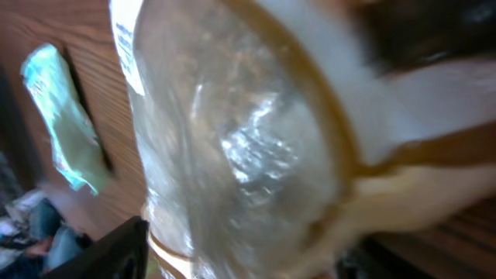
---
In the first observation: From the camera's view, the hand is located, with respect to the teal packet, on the right.
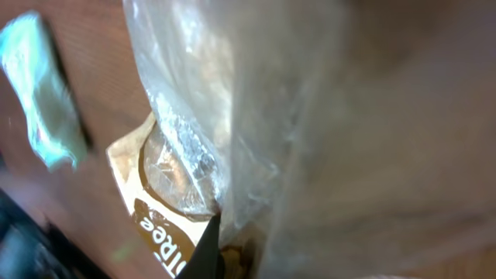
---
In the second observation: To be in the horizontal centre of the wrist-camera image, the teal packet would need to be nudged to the right.
